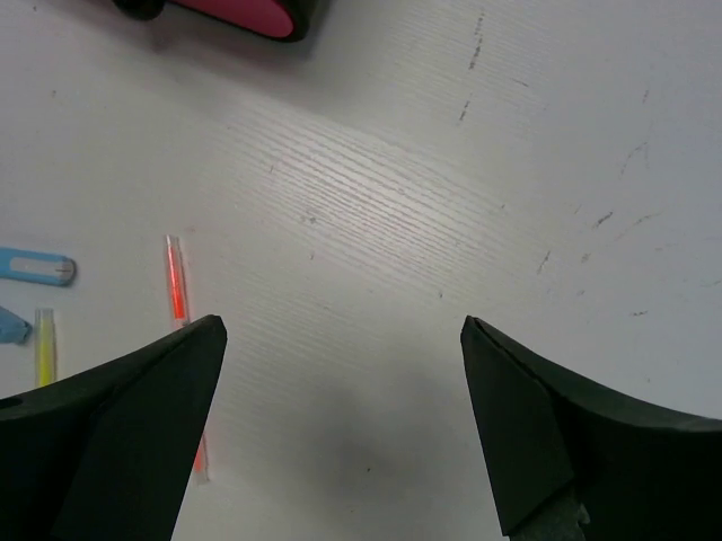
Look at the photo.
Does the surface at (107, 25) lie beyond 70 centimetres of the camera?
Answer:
No
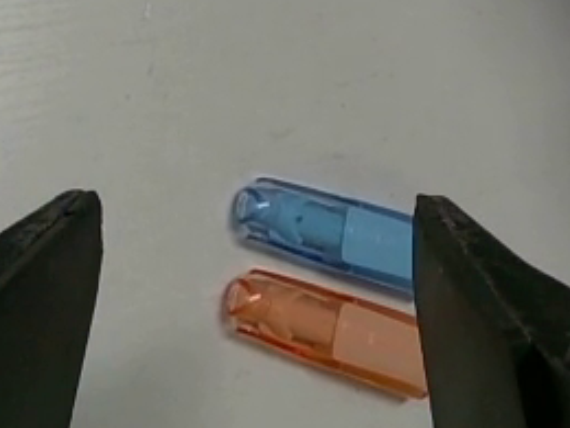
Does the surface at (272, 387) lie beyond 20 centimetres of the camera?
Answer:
Yes
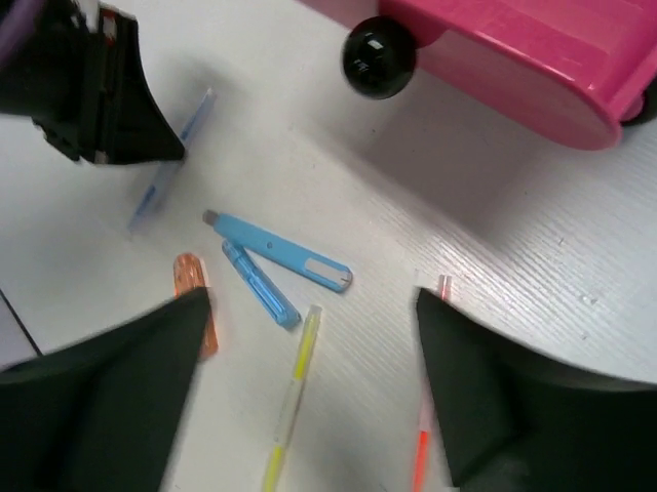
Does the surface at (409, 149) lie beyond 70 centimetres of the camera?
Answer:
No
